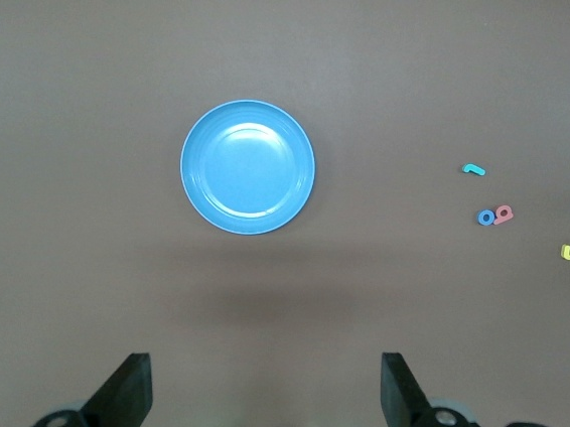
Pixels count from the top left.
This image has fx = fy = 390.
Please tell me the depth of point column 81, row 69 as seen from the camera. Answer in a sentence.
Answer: Point column 81, row 69 has a depth from the camera of 0.581 m.
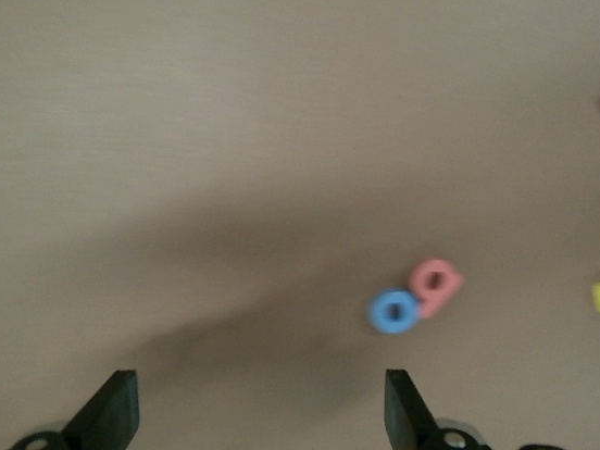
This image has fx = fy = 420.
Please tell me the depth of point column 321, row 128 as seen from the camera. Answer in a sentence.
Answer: Point column 321, row 128 has a depth from the camera of 0.219 m.
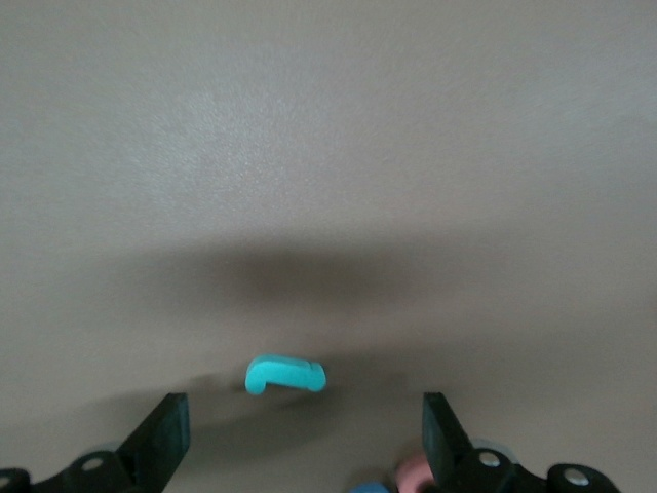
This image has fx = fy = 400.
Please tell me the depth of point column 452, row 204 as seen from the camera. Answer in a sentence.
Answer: Point column 452, row 204 has a depth from the camera of 0.173 m.
